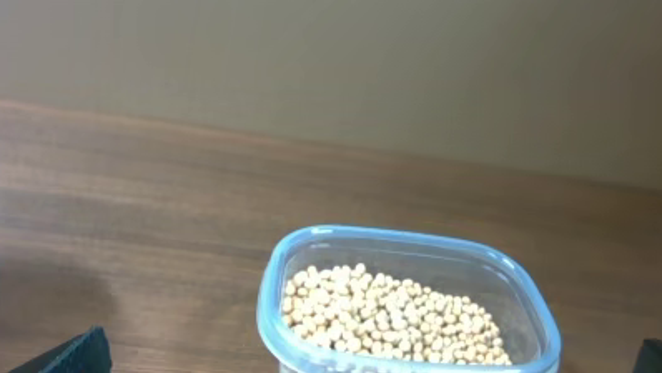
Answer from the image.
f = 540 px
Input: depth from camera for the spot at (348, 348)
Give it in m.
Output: From where the picture was taken, the spot at (348, 348) is about 0.273m away.
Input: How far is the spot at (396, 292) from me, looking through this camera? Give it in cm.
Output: Looking through the camera, the spot at (396, 292) is about 33.8cm away.
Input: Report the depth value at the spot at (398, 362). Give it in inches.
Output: The depth of the spot at (398, 362) is 10.1in.
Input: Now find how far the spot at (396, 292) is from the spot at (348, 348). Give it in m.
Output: The straight-line distance between the spot at (348, 348) and the spot at (396, 292) is 0.075m.
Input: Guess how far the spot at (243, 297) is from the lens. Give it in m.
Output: The distance between the lens and the spot at (243, 297) is 0.387m.
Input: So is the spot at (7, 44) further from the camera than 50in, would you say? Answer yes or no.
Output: No
